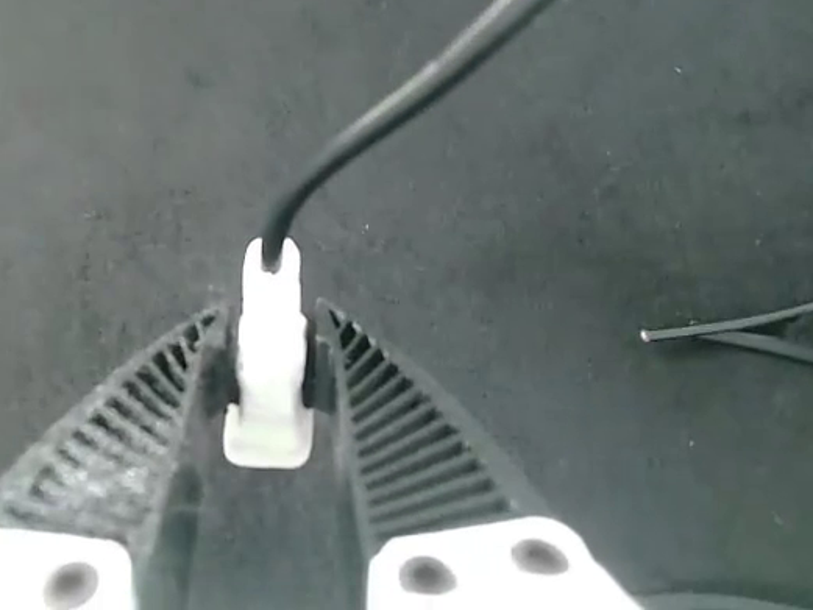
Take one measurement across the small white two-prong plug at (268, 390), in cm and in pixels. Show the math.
Physical size ~ 3.7 cm
Opposite edges: (268, 272), (268, 467)
Apparent size = 467 - 272 = 195 px
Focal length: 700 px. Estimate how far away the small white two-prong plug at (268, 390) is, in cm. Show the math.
Distance = focal length * physical size / apparent size = 700 * 3.7 / 195 = 13.3 cm
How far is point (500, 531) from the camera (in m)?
0.080
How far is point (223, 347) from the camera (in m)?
0.121
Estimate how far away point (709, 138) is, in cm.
21.4
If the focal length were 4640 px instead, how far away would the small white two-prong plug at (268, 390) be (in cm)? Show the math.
Distance = focal length * physical size / apparent size = 4640 * 3.7 / 195 = 88.0 cm
